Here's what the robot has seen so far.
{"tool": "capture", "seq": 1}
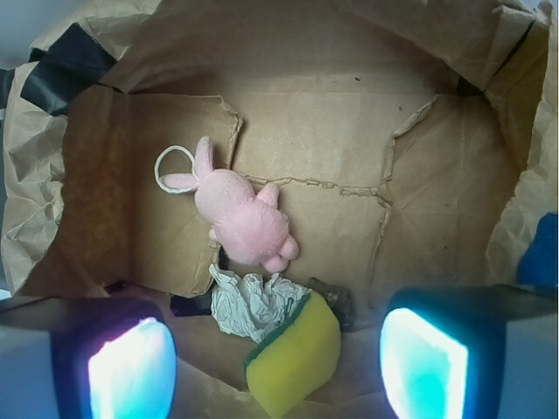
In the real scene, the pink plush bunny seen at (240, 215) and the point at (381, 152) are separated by 10.2cm, point to point.
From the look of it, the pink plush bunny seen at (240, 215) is 17.1cm from the camera.
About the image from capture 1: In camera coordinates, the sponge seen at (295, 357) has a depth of 14.7cm.
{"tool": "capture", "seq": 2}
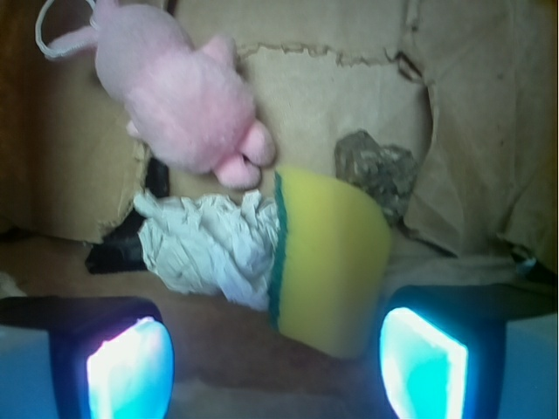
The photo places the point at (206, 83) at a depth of 9.4cm.
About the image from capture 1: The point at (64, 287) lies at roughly 14.1cm from the camera.
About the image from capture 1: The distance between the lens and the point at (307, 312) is 16.4cm.
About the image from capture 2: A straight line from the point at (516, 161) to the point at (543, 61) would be 4.5cm long.
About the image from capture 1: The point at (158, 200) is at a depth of 22.2cm.
